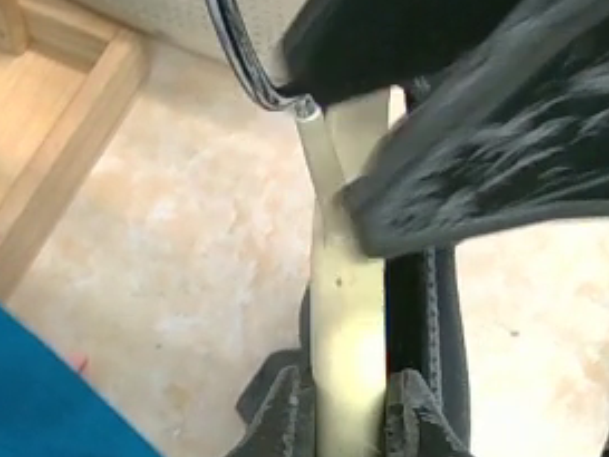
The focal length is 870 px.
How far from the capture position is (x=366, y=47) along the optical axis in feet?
0.431

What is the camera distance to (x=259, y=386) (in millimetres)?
591

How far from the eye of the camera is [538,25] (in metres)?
0.098

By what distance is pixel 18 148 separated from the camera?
0.668m

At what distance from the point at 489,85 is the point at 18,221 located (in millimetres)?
543

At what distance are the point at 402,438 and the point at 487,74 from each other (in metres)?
0.047

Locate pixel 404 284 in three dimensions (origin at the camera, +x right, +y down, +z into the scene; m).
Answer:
(0.021, 0.012, 0.179)

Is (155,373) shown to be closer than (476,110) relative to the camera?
No

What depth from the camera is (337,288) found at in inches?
5.42

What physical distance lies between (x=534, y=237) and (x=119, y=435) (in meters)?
0.328

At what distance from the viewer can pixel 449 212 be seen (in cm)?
11.6

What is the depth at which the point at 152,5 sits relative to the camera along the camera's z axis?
655 millimetres

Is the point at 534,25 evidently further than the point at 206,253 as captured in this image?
No

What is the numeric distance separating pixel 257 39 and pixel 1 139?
0.681ft

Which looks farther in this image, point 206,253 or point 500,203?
point 206,253

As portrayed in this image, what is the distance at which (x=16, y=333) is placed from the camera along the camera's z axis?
572 mm

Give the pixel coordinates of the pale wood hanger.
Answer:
(346, 248)

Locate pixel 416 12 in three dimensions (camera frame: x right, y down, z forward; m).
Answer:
(0.016, -0.032, 0.129)
